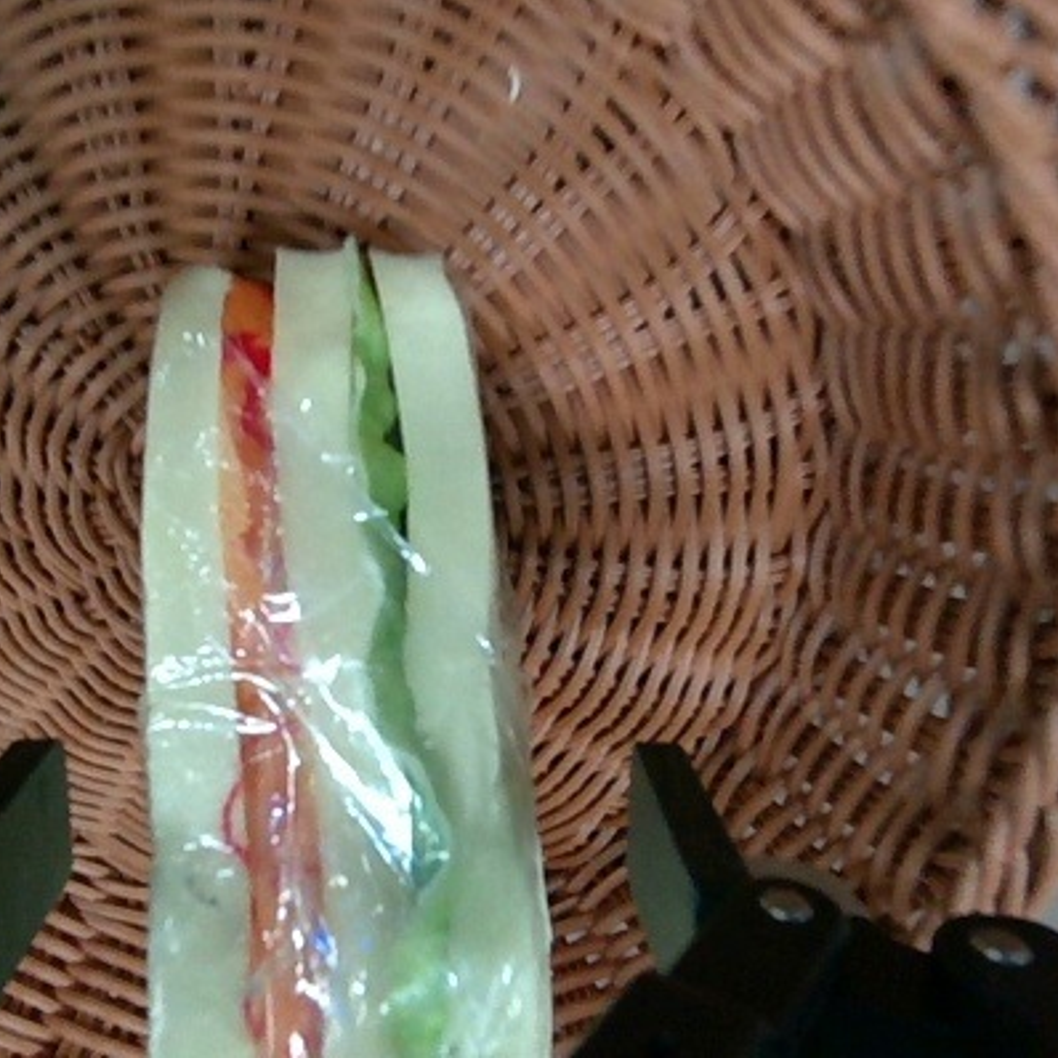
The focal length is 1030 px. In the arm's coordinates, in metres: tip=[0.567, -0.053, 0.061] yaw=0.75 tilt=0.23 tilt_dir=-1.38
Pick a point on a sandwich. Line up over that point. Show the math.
Sandwich: pixel (333, 689)
Going straight down, the gripper lands at: (356, 764)
Offset right in the image: about 0.002 m
Offset up in the image: about 0.027 m
Image right, in the arm's axes = (cos(yaw), sin(yaw)) = (cos(0.75), sin(0.75)) = (0.732, 0.682)
Image up, in the arm's axes = (-sin(yaw), cos(yaw)) = (-0.682, 0.732)
Move = offset right * image right + offset up * image up = 0.002 * (0.732, 0.682) + 0.027 * (-0.682, 0.732) = (-0.017, 0.021) m
Goal = tip + move = (0.567, -0.053) + (-0.017, 0.021) = (0.550, -0.032) m
Distance to move = sqrt((-0.017)^2 + 0.021^2) = 0.027 m
Lined up to begin with (within 0.02 m)? 0.027 >= 0.02, so no
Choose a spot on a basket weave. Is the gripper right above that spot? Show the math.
Basket weave: pixel (798, 315)
Going straight down, the gripper lands at: (356, 764)
Offset right in the image: about 0.070 m
Offset up in the image: about 0.063 m
Image right, in the arm's axes = (cos(yaw), sin(yaw)) = (cos(0.75), sin(0.75)) = (0.732, 0.682)
Image up, in the arm's axes = (-sin(yaw), cos(yaw)) = (-0.682, 0.732)
Move = offset right * image right + offset up * image up = 0.070 * (0.732, 0.682) + 0.063 * (-0.682, 0.732) = (0.008, 0.094) m
Goal = tip + move = (0.567, -0.053) + (0.008, 0.094) = (0.575, 0.041) m
Distance to move = sqrt(0.008^2 + 0.094^2) = 0.094 m
Lined up (within 0.02 m)? 0.094 >= 0.02, so no
